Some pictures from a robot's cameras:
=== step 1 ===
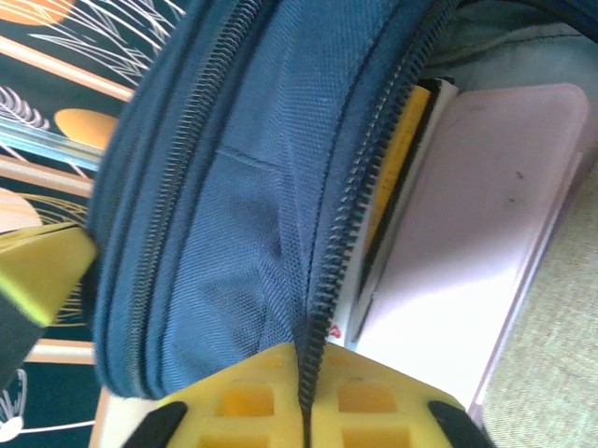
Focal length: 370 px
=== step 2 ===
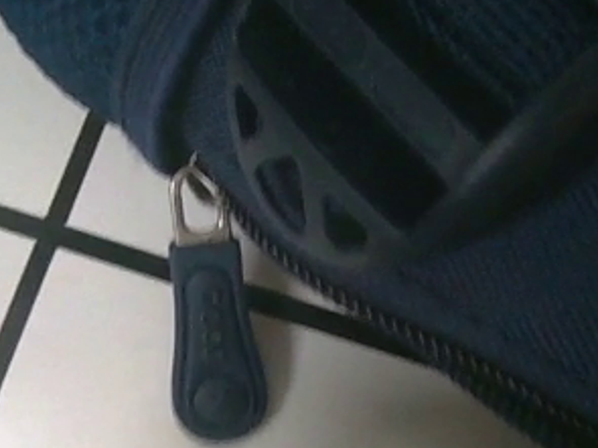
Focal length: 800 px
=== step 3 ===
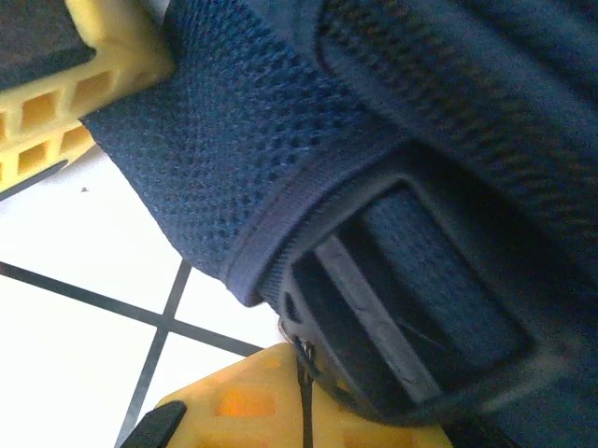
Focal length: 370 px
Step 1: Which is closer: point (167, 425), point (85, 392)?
point (167, 425)

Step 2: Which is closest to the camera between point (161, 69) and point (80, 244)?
point (161, 69)

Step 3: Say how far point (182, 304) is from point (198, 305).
approximately 0.5 cm

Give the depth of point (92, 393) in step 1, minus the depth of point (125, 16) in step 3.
65.5 cm

